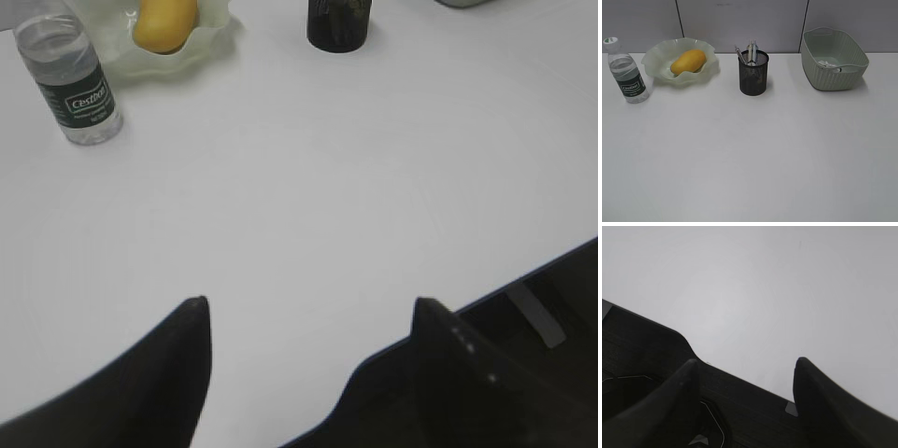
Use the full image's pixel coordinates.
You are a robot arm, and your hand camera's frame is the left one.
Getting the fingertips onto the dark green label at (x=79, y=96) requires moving 20 cm to the left, 2 cm up and 33 cm forward.
